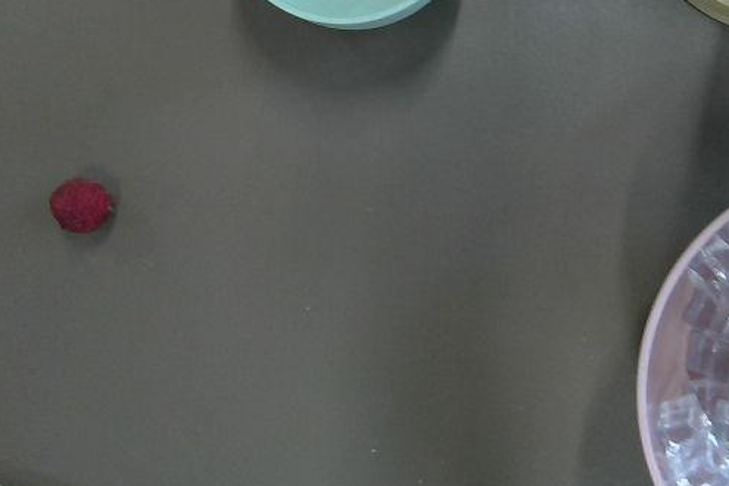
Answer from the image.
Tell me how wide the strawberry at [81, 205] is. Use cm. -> 3.1 cm.
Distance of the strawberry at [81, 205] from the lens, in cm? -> 38.3 cm.
